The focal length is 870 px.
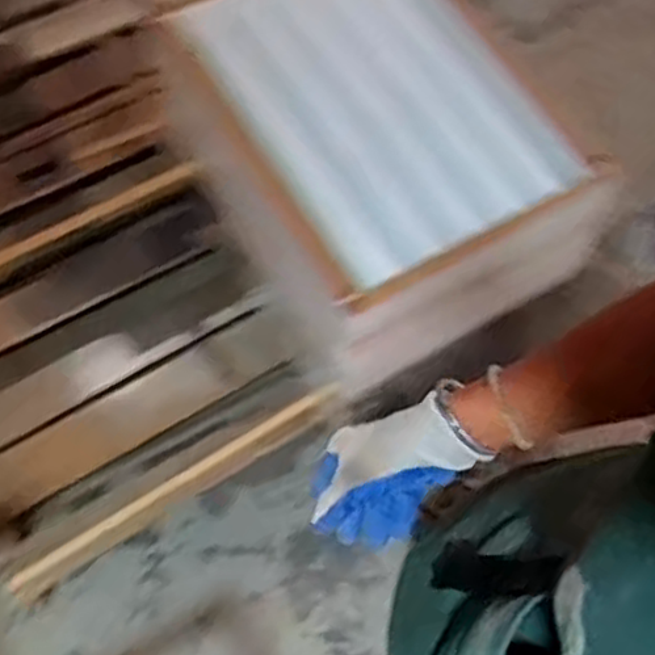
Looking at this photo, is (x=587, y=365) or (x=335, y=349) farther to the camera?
(x=335, y=349)

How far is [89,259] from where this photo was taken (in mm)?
1639

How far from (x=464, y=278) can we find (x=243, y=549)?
1.918ft

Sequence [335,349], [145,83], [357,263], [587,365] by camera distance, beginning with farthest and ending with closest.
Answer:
[145,83] → [335,349] → [357,263] → [587,365]

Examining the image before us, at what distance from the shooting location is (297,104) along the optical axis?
1.337 meters

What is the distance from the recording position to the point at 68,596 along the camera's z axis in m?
1.390

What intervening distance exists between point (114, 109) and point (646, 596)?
152.3 centimetres

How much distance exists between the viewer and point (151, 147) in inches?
66.19

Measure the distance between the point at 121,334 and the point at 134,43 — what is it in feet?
1.771

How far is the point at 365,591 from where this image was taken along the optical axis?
1.452 meters

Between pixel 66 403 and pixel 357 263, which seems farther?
pixel 66 403

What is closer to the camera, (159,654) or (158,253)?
(159,654)

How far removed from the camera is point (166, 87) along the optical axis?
161.9 cm

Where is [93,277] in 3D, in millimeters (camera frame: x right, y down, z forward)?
(-436, -93, 1636)

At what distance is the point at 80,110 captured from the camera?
1.644 m

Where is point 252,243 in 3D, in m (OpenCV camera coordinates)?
(-0.132, -0.149, 1.543)

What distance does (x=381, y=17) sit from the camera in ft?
4.631

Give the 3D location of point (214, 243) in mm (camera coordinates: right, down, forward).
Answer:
(-207, -154, 1602)

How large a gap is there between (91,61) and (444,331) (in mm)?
829

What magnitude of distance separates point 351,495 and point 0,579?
3.045 feet

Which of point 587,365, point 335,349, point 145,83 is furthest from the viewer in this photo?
point 145,83

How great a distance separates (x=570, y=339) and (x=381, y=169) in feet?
2.535

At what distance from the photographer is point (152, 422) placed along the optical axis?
5.135 feet
